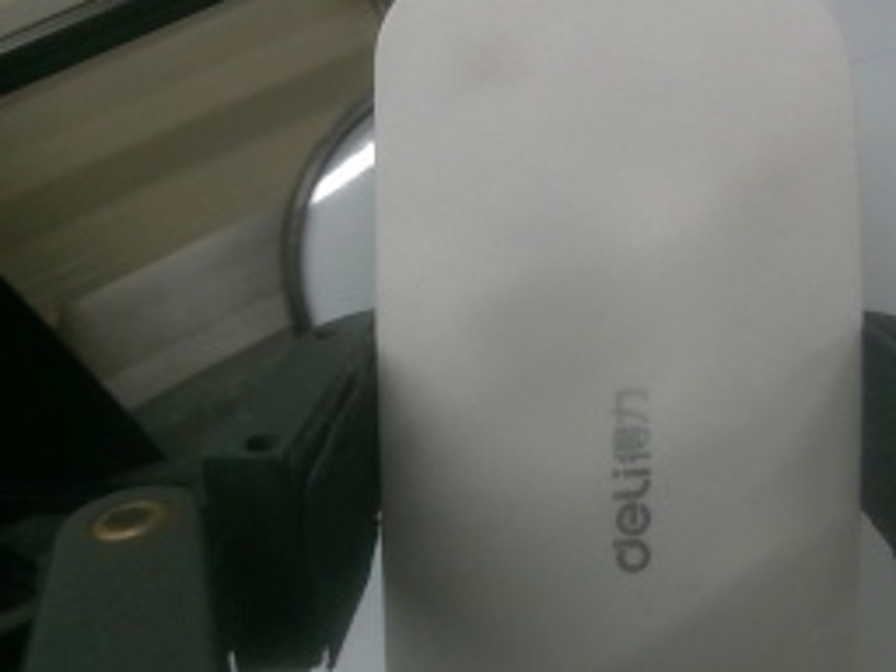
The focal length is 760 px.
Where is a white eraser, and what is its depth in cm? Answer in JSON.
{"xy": [621, 236], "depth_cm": 9.1}
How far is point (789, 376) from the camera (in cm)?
9.3
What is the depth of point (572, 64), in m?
0.092
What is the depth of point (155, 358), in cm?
157.1
